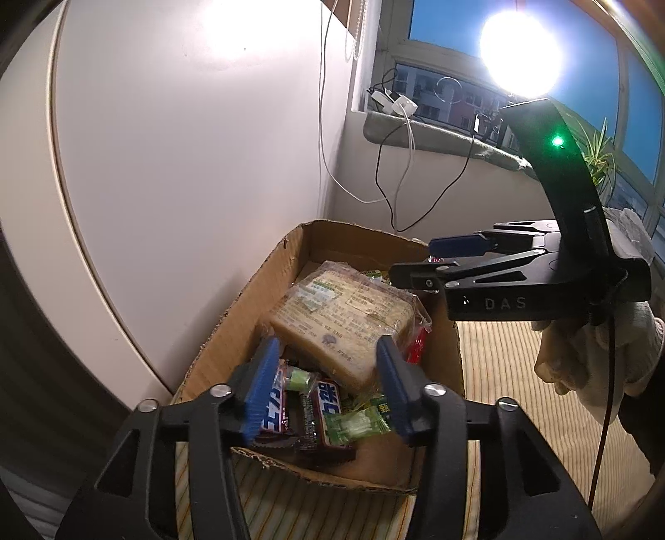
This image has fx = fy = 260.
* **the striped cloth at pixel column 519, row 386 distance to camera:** 20.5 cm.
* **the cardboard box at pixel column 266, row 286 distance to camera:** 23.0 cm.
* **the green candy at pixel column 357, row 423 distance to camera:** 15.4 cm.
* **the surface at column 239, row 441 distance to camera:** 6.4 cm.
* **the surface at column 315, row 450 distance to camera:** 14.1 cm.
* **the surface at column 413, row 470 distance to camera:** 14.1 cm.
